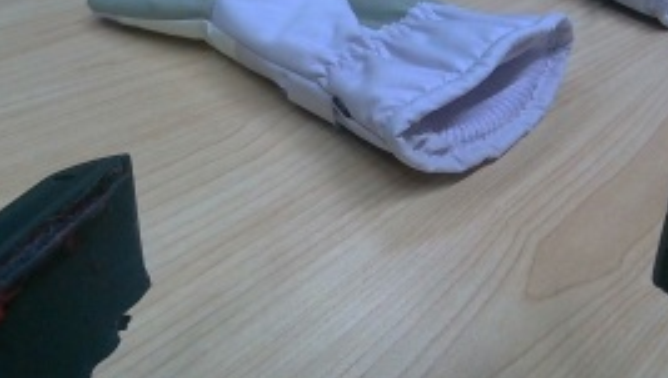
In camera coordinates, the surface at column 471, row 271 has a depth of 167 mm.
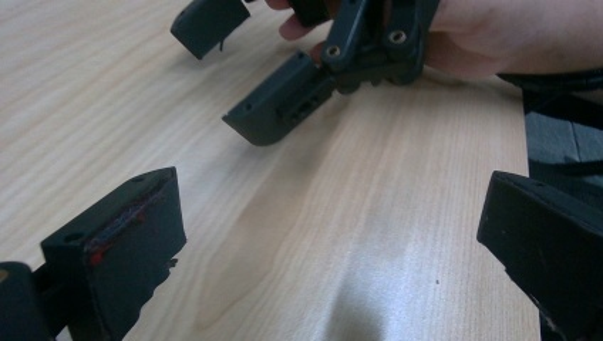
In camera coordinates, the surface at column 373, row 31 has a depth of 116 mm.
